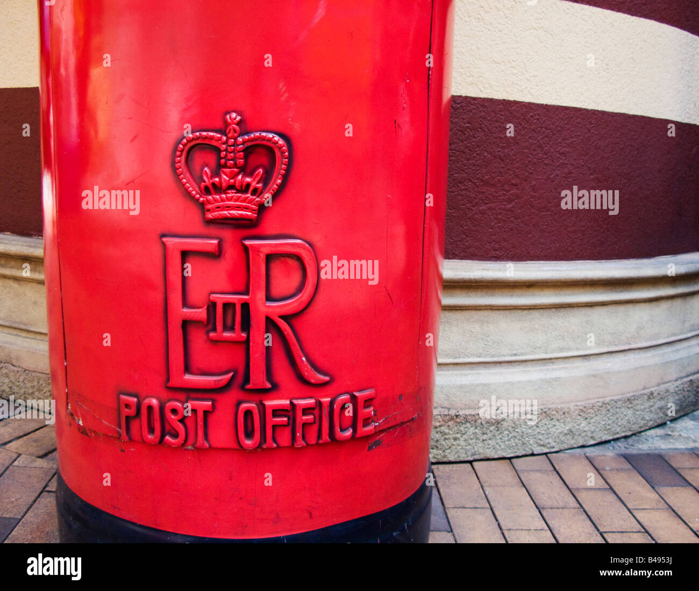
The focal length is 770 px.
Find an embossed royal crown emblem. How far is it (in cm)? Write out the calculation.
Location: (233, 172)
Endpoints: (184, 185), (288, 157)
Size in the image = √((288 - 184)² + (185 - 157)²) = 108 px
True size ≈ 12.1 cm
Distance = focal length × true size / size in the image = 770 × 12.1 / 108 = 86.3 cm
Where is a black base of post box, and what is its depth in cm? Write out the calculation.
Location: (355, 532)
Endpoints: (58, 523), (428, 523)
Size in the image = 428 - 58 = 370 px
True size ≈ 48.6 cm
Distance = focal length × true size / size in the image = 770 × 48.6 / 370 = 101.1 cm
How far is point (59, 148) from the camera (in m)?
0.944
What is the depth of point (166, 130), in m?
0.873
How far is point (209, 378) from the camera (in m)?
0.905
